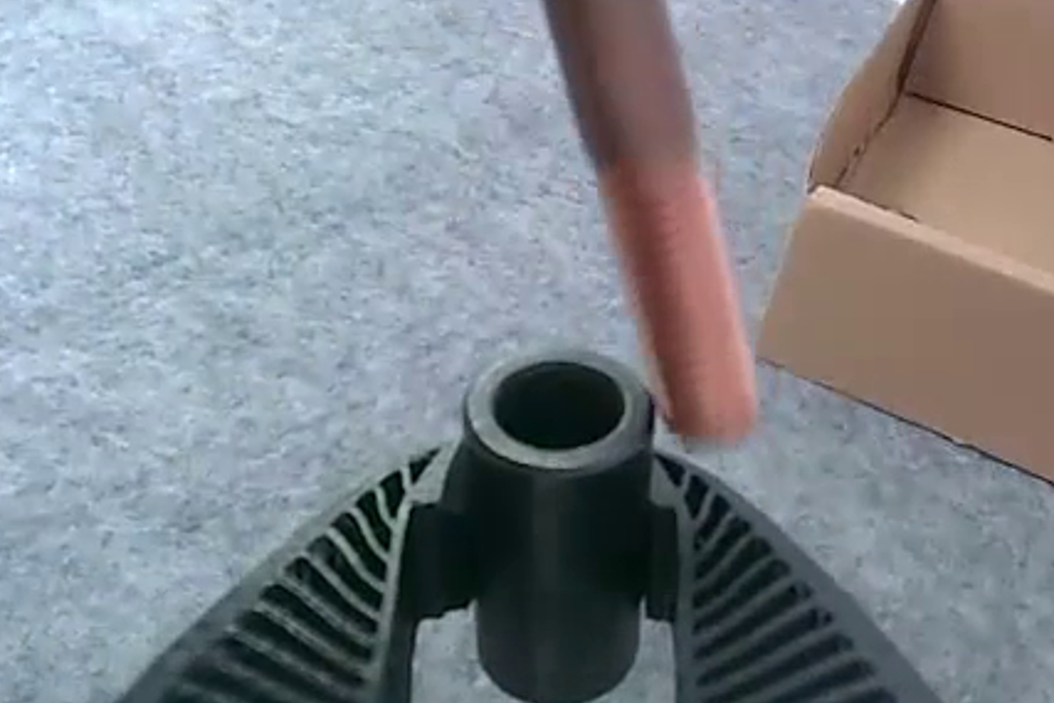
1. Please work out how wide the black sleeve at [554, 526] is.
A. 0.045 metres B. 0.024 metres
B
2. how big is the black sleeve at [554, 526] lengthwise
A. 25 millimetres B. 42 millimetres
B
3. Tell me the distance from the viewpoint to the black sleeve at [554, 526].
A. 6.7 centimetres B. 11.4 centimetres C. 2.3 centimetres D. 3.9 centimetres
B
